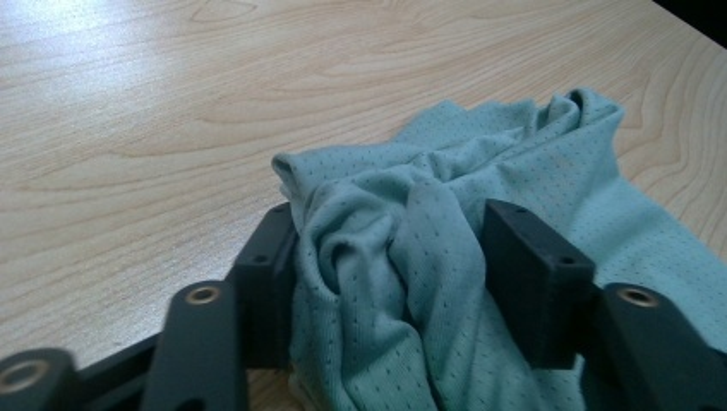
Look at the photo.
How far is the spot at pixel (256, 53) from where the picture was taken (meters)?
0.155 metres.
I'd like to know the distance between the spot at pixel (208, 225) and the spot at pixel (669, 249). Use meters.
0.137 metres.
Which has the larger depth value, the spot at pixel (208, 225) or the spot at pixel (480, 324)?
The spot at pixel (208, 225).
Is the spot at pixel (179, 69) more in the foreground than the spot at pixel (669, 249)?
Nope.
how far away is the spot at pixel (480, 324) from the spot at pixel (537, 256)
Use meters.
0.020 metres.
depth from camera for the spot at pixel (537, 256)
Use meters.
0.071 metres.
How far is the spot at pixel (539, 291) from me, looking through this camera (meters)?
0.070 metres.
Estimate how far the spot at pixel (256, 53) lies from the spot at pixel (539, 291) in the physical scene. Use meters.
0.141 metres.
